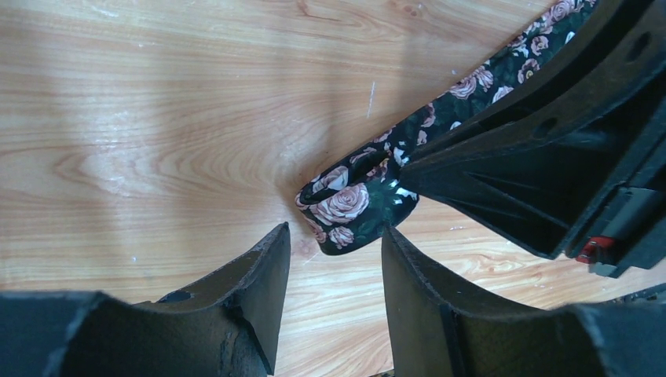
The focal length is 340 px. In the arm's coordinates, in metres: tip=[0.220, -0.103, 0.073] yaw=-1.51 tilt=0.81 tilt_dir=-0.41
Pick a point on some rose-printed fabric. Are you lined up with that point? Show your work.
Rose-printed fabric: at (354, 200)
Going straight down, the gripper lands at: (301, 209)
Offset right in the picture ≈ 0.021 m
Offset up in the picture ≈ 0.007 m
Picture right, in the arm's axes = (cos(yaw), sin(yaw)) = (cos(-1.51), sin(-1.51)) = (0.061, -0.998)
Picture up, in the arm's axes = (-sin(yaw), cos(yaw)) = (0.998, 0.061)
Move = offset right × picture right + offset up × picture up = 0.021 × (0.061, -0.998) + 0.007 × (0.998, 0.061) = (0.008, -0.021) m
Goal = tip + move = (0.220, -0.103) + (0.008, -0.021) = (0.228, -0.124) m
Distance to move = √(0.008² + (-0.021)²) = 0.022 m
Lined up (within 0.02 m)? 0.022 ≥ 0.02, so no
